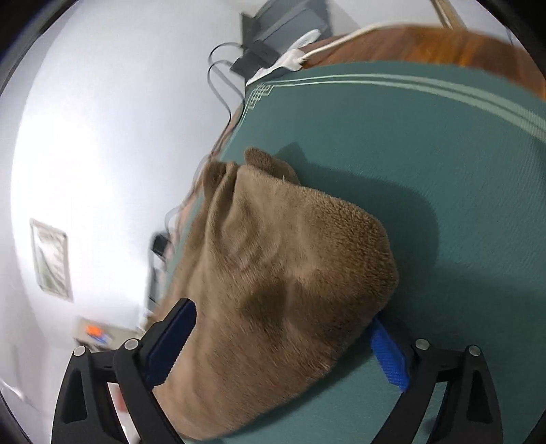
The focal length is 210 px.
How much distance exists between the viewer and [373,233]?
90mm

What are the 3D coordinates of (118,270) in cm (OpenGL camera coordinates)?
(-192.7, -35.6, -204.4)

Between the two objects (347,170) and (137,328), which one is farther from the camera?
(137,328)

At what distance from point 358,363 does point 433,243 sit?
8.4cm

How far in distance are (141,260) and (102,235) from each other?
0.575 meters

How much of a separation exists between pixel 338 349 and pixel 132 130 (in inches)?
82.72

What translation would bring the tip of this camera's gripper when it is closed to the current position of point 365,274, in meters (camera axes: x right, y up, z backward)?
(0.039, 0.022, 0.042)

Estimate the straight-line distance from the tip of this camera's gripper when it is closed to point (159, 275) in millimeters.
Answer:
2535

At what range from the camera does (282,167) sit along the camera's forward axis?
0.210 meters

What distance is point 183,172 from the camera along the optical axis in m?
1.803

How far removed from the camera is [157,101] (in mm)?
1316

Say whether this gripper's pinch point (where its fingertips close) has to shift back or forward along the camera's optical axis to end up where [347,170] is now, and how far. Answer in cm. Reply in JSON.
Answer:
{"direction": "forward", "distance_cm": 3.5}

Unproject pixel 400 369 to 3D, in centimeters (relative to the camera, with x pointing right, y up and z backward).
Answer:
(4.9, -5.0, -6.1)

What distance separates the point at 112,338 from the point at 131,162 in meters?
2.655

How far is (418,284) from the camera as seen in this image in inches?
3.95

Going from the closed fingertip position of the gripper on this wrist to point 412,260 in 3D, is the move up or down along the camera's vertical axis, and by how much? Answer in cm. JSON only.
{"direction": "up", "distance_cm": 2.5}

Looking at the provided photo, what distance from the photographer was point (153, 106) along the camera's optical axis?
1.327 meters

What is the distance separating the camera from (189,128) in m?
1.589

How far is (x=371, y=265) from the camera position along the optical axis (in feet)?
0.288

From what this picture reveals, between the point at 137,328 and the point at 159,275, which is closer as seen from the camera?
the point at 159,275

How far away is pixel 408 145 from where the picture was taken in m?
0.121

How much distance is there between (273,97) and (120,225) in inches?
86.55

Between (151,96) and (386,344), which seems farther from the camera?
(151,96)

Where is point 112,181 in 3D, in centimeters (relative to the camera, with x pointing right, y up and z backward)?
(-158.4, 58.0, -152.0)

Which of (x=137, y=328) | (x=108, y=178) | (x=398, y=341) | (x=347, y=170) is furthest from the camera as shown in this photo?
(x=137, y=328)

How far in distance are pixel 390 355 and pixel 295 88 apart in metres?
0.374

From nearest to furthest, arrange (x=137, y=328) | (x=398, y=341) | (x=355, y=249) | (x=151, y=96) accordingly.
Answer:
1. (x=398, y=341)
2. (x=355, y=249)
3. (x=151, y=96)
4. (x=137, y=328)
